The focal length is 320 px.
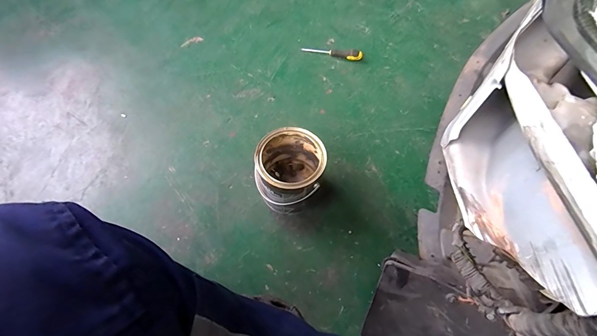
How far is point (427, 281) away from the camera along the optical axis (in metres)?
0.551

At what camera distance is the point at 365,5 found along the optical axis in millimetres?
1242

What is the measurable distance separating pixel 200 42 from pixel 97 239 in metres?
1.090

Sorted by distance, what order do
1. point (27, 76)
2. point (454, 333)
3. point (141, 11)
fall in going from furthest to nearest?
point (141, 11) > point (27, 76) > point (454, 333)

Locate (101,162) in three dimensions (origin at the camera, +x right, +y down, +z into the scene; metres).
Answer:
(-0.533, -0.015, 0.860)

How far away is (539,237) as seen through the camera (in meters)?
0.288

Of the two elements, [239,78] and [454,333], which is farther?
[239,78]

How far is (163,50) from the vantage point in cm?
106.7

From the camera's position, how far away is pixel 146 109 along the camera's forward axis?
0.951 meters

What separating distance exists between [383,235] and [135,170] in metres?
0.676

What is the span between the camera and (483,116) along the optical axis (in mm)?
409

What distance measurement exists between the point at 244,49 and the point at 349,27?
399mm

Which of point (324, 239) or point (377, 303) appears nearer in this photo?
point (377, 303)

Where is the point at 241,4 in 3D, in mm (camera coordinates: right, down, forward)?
(-219, -632, 1224)

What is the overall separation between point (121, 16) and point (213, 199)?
833 millimetres

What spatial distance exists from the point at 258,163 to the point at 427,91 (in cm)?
64.2

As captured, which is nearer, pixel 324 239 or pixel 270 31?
pixel 324 239

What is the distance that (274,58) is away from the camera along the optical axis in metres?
1.081

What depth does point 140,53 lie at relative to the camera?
1.067m

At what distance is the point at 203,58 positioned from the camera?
106.8cm

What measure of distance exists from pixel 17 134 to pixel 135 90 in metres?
0.333

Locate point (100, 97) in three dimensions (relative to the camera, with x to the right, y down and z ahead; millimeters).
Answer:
(-604, -216, 967)

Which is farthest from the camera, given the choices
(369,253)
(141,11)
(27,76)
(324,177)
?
(141,11)
